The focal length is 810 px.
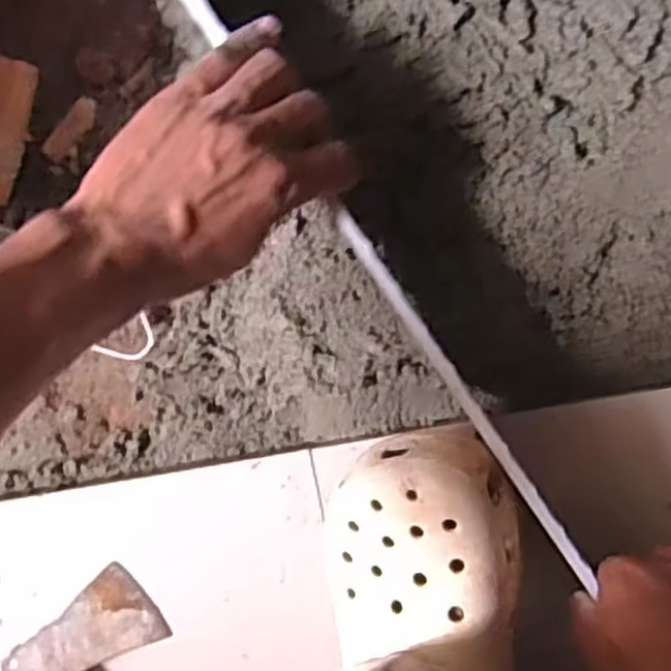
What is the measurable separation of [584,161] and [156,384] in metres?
0.299

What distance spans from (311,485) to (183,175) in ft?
0.723

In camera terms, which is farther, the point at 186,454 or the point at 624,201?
the point at 186,454

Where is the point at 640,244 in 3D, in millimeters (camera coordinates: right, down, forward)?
(174, -52, 463)

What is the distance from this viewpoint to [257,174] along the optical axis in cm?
36.3

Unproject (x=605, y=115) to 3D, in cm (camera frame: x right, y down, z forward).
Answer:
(15.2, -12.4, 45.8)

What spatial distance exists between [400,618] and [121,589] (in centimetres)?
19.0

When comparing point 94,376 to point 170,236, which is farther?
point 94,376

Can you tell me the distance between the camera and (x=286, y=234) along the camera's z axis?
0.491 meters

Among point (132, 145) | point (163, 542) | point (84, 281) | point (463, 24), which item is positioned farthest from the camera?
point (163, 542)

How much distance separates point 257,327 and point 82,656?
23.2cm

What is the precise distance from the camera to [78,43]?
1.717 ft

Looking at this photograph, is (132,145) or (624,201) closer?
(132,145)

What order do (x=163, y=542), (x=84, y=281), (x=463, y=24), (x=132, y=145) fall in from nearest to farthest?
(x=84, y=281) < (x=132, y=145) < (x=463, y=24) < (x=163, y=542)

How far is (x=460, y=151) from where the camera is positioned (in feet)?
1.553

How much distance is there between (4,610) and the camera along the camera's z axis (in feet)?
1.726

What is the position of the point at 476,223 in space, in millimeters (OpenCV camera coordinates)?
(83, -66, 480)

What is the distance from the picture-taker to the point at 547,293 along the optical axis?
1.558ft

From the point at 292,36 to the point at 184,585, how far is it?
34.1 centimetres

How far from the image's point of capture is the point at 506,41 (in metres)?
0.460

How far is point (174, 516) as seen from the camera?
511mm

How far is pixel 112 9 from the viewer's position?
20.33 inches

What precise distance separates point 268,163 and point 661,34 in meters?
0.244
